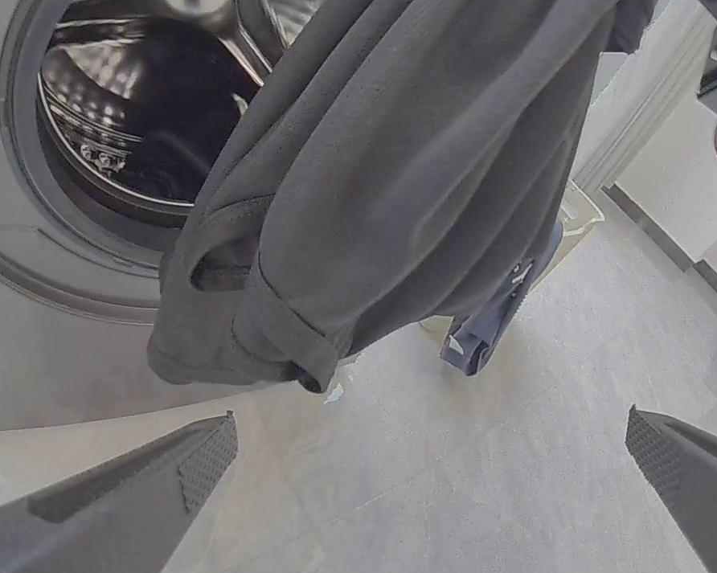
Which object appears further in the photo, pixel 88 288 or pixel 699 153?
pixel 699 153

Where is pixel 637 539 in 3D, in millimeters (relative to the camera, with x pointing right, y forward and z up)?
(560, 711, -569)

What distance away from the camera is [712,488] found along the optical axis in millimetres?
60

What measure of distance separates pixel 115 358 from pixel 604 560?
87.4 cm

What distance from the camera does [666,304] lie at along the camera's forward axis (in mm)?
1565

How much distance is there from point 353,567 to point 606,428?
27.91 inches

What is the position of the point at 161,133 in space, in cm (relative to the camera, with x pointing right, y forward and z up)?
(-24.1, 46.3, 17.4)

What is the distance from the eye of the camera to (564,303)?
1.207m

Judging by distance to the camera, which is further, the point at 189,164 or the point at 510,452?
the point at 510,452

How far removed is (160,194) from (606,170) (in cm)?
221.7

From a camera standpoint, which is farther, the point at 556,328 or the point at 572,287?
the point at 572,287

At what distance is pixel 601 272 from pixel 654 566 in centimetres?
110.3

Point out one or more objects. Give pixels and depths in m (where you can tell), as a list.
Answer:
- drum (152, 78): 0.486 m
- garment (424, 126)

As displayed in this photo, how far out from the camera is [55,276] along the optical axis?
1.007 feet

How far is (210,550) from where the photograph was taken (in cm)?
49.0

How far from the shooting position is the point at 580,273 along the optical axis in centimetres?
139.1

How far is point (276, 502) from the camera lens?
56.5 cm

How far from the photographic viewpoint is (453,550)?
60.2 centimetres
